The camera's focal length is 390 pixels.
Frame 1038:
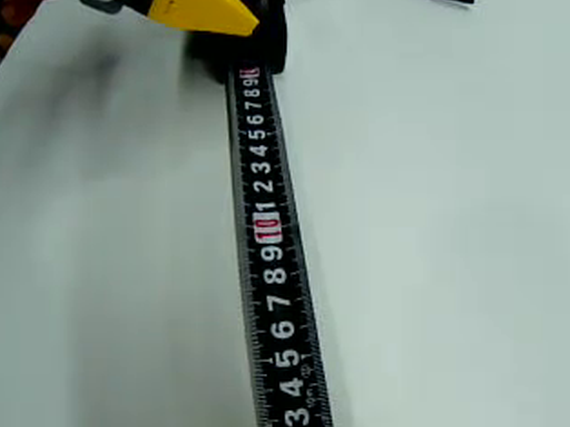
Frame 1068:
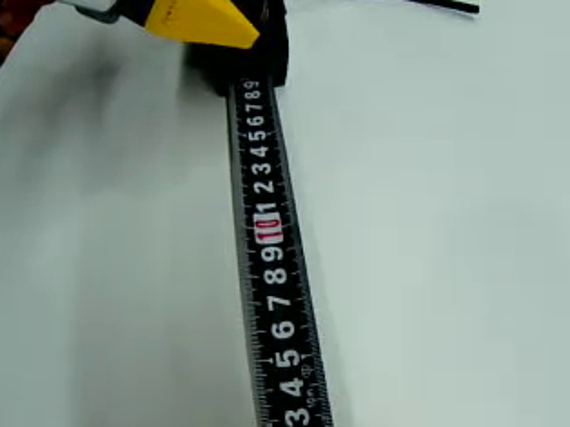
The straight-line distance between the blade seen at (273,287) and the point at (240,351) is three centimetres.
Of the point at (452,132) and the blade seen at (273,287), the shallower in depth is the blade seen at (273,287).
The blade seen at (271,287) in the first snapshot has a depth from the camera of twelve centimetres.
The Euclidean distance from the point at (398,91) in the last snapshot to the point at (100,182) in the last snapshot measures sixteen centimetres.
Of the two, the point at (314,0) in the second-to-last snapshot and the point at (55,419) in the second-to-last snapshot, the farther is the point at (314,0) in the second-to-last snapshot.
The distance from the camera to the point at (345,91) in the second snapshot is twenty centimetres.
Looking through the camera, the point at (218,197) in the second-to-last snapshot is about seventeen centimetres away.
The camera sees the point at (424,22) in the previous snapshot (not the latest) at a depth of twenty-three centimetres.
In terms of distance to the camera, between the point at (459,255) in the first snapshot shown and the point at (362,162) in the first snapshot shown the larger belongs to the point at (362,162) in the first snapshot shown.
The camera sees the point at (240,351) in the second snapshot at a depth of thirteen centimetres.
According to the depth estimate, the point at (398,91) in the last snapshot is twenty centimetres from the camera.
